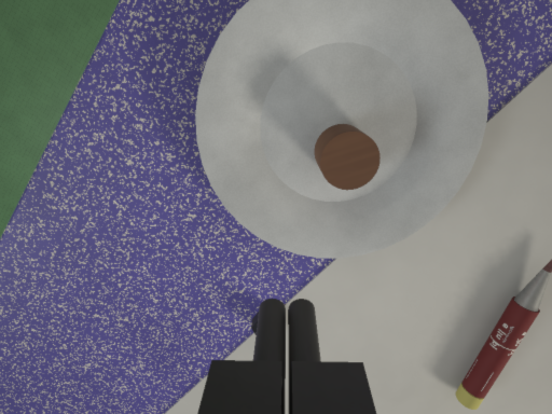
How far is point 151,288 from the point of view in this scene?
262 millimetres

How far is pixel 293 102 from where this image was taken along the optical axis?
210 millimetres

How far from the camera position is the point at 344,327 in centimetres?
27.8

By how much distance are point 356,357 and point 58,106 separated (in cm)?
100.7

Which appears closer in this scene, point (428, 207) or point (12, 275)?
point (428, 207)

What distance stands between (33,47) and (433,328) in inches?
42.72

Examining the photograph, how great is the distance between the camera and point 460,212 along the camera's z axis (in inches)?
9.57

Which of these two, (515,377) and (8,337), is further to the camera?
(515,377)

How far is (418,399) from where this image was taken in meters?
0.309

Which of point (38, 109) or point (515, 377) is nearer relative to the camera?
point (515, 377)

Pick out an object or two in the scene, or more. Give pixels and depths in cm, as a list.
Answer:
- marker [504,341]: 26.6 cm
- plate [325,83]: 20.6 cm
- cylinder [346,156]: 19.4 cm

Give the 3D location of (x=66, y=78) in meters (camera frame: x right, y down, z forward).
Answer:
(-0.550, -0.338, 0.922)

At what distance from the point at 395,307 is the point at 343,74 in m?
0.177

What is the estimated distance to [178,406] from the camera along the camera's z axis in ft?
1.003

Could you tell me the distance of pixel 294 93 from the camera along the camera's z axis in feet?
0.681

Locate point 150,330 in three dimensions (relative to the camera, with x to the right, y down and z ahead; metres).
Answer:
(-0.099, 0.097, 0.276)

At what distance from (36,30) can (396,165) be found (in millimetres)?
1029

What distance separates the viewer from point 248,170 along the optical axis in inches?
8.59
